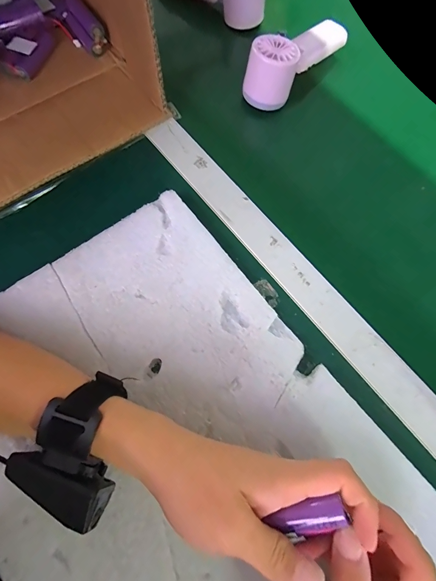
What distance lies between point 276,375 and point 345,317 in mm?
93

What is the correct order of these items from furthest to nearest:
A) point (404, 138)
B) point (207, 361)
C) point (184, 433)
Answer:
point (404, 138) > point (207, 361) > point (184, 433)

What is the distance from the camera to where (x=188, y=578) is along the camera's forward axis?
0.213m

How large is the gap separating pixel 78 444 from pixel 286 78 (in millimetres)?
405

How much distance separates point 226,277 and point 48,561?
0.252 m

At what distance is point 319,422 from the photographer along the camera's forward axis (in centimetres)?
24.8

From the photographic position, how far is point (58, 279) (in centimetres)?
28.0

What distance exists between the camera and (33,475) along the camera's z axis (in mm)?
204

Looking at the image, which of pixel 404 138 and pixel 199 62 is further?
pixel 404 138

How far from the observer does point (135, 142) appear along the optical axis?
0.346 m

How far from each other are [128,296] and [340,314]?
202 millimetres

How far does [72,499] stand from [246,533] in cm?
11.8

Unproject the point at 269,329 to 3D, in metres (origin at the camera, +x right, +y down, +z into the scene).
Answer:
(0.047, 0.036, 0.275)

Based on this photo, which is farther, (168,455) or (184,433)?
(184,433)

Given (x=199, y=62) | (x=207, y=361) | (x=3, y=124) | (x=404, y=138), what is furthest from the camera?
(x=404, y=138)

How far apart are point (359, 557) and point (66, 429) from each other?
0.607ft

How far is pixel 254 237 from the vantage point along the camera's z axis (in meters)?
0.313

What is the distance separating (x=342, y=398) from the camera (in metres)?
0.258

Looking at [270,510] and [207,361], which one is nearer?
[270,510]

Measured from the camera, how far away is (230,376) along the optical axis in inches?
10.22

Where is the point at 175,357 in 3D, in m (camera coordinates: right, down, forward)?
(-0.037, 0.059, 0.262)

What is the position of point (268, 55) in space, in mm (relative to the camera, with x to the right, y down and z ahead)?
(55, -256, 326)

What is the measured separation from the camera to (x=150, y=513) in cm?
22.6
